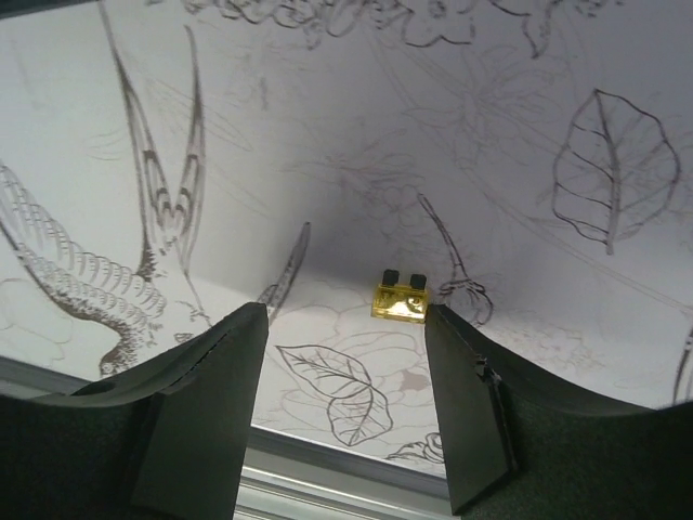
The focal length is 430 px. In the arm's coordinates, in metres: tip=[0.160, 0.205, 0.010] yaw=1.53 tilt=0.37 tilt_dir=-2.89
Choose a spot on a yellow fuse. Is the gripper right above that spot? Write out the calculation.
Yellow fuse: at (397, 302)
Where the gripper would land: (335, 304)
Gap right in the image ≈ 0.022 m
Gap up in the image ≈ 0.003 m
Image right, in the arm's axes = (cos(yaw), sin(yaw)) = (cos(1.53), sin(1.53)) = (0.041, 0.999)
Image up, in the arm's axes = (-sin(yaw), cos(yaw)) = (-0.999, 0.041)
Move = gap right × image right + gap up × image up = 0.022 × (0.041, 0.999) + 0.003 × (-0.999, 0.041) = (-0.002, 0.022) m
Target = tip + move = (0.160, 0.205) + (-0.002, 0.022) = (0.158, 0.227) m
Distance to move = √((-0.002)² + 0.022²) = 0.022 m
Lined up (within 0.02 m)? 0.022 ≥ 0.02, so no
